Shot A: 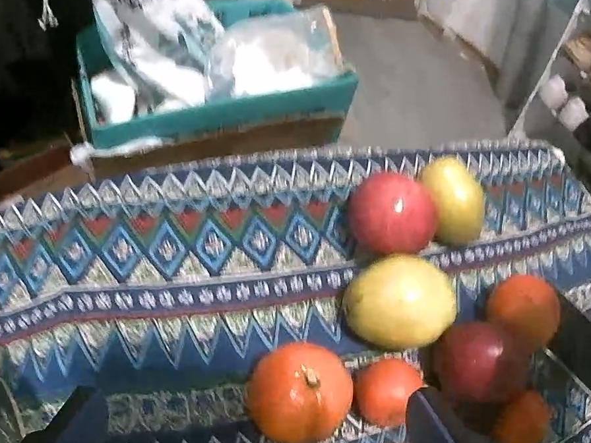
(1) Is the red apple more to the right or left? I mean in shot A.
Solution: right
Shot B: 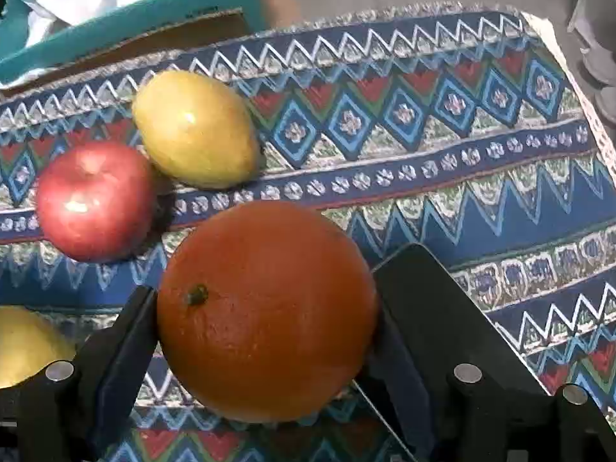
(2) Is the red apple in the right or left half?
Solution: left
